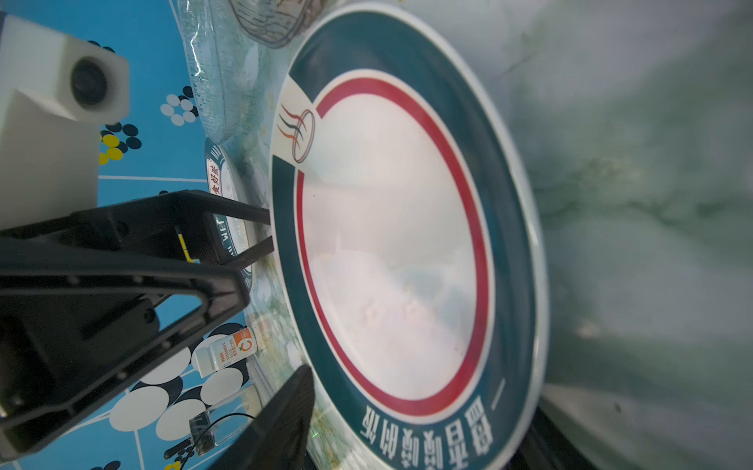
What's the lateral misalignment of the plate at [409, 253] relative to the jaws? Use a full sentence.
Measured left/right from the fingertips, the plate at [409, 253] sits 0.3 inches right.
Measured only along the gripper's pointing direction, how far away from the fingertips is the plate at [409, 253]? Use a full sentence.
Looking down the gripper's axis, the fingertips are behind the plate at [409, 253] by 1.3 inches.
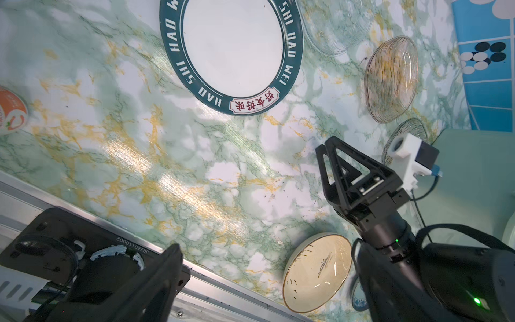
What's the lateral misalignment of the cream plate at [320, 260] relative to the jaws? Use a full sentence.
Measured left/right from the fingertips, the cream plate at [320, 260] sits 5.0 inches right.
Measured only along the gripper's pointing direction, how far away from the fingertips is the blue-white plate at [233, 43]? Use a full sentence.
Looking down the gripper's axis, the fingertips are behind the blue-white plate at [233, 43] by 8.5 inches.
